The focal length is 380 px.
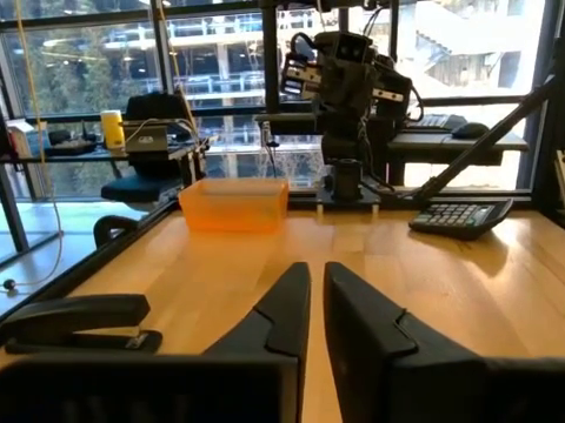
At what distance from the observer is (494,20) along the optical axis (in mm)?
2855

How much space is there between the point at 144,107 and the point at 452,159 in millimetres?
2122

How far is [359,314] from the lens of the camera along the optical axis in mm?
72

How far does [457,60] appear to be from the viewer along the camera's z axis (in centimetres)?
296.9

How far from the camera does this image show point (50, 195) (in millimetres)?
3737

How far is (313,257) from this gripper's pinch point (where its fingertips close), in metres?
0.457

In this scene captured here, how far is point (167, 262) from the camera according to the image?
569 mm

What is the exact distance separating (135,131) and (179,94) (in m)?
0.569

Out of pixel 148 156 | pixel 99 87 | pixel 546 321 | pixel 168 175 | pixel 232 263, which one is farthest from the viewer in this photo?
pixel 99 87

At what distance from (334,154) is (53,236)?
3183 mm

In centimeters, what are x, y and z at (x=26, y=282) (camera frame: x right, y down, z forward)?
(-167.3, 46.5, 246.8)

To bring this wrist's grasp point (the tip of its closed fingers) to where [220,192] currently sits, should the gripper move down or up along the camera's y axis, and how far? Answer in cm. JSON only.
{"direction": "up", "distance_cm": 5.9}

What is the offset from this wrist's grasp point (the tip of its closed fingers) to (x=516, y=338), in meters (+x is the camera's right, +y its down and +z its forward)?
(0.215, 0.103, 0.253)

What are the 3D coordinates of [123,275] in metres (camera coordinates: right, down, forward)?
(-0.224, 0.090, 0.533)

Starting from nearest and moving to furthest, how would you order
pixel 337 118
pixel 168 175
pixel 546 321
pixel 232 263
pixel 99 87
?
1. pixel 546 321
2. pixel 232 263
3. pixel 337 118
4. pixel 168 175
5. pixel 99 87

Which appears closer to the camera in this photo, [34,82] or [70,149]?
[70,149]

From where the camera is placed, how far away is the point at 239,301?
45.7cm

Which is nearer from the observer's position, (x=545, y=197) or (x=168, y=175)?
(x=545, y=197)

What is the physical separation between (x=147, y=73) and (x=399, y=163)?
2.869 meters

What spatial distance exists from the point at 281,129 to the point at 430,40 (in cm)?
230.5

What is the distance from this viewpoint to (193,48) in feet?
10.468

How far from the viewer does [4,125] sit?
2.176 m

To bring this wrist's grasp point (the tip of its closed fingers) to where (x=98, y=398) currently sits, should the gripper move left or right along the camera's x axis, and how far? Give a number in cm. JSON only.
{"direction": "left", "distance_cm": 2.8}

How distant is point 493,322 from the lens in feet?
1.280

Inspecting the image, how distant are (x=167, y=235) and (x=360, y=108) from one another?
1.284 ft

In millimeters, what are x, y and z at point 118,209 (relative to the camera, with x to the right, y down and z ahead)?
(-1519, -16, 3521)

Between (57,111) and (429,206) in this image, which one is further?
(57,111)
